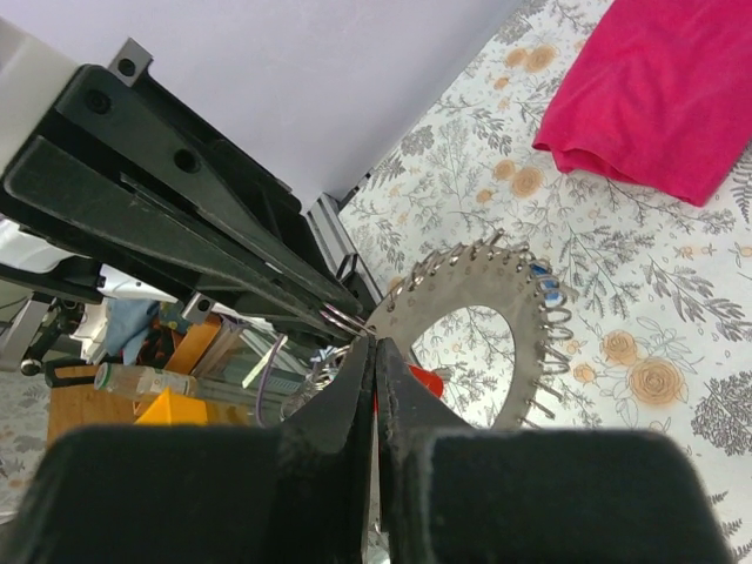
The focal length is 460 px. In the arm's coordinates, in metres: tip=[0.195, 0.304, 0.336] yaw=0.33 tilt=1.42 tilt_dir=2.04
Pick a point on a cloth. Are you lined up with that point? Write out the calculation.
Cloth: at (651, 111)
Spot straight below the gripper: (652, 455)
Gap right in the image ≈ 0.083 m
Gap up in the image ≈ 0.299 m
Image right, in the arm's axes = (cos(yaw), sin(yaw)) = (cos(0.33), sin(0.33)) = (0.946, 0.324)
Image up, in the arm's axes = (-sin(yaw), cos(yaw)) = (-0.324, 0.946)
Move = gap right * image right + gap up * image up = 0.083 * (0.946, 0.324) + 0.299 * (-0.324, 0.946) = (-0.018, 0.310) m
New position = tip + move = (0.195, 0.304) + (-0.018, 0.310) = (0.177, 0.614) m
Distance to move = sqrt((-0.018)^2 + 0.310^2) = 0.311 m
Lined up (within 0.02 m)? 0.311 >= 0.02, so no
